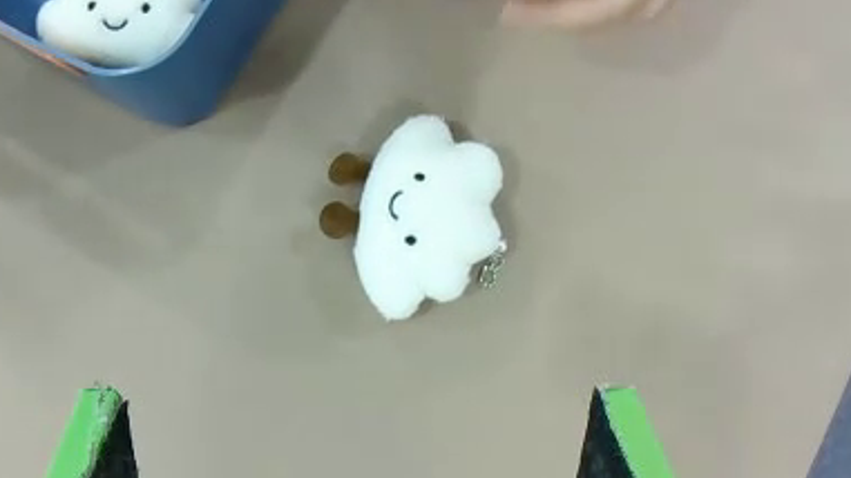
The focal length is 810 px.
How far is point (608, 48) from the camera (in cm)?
45.1
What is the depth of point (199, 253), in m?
0.445
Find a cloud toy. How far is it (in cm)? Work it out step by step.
Location: (425, 213)
Edge pixels: (382, 142), (464, 291)
Apparent size = √((464 - 382)² + (291 - 142)²) = 170 px
True size ≈ 8.6 cm
Depth = focal length × true size / apparent size = 810 × 8.6 / 170 = 41.0 cm
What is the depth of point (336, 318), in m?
0.428
